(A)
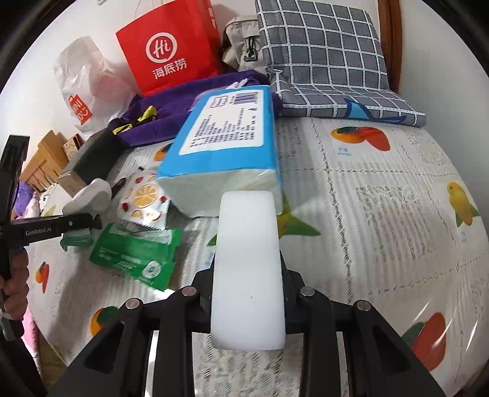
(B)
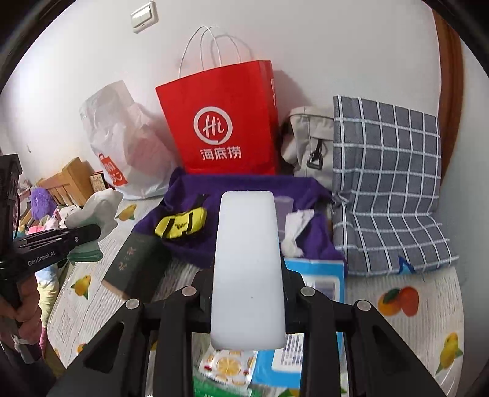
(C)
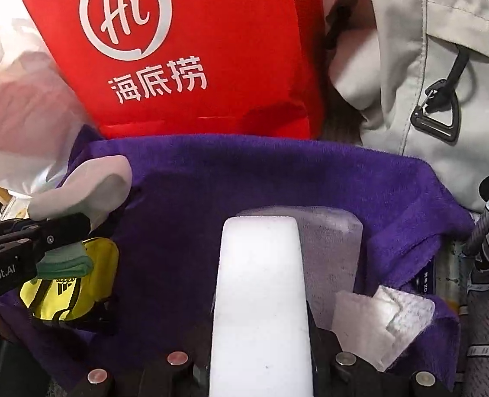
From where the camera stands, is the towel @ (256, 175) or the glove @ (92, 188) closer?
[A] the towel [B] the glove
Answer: B
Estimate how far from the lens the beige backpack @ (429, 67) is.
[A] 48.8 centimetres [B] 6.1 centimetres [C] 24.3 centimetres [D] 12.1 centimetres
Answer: D
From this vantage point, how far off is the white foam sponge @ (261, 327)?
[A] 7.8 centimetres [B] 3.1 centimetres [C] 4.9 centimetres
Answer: A
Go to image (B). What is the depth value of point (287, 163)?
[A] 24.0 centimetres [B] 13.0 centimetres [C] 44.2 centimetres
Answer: C
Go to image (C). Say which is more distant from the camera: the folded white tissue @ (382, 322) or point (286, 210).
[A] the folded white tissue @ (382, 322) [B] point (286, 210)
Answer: B
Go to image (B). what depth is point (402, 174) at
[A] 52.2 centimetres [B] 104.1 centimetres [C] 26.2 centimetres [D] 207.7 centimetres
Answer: C
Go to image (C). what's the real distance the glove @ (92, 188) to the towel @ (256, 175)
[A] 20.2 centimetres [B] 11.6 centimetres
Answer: B
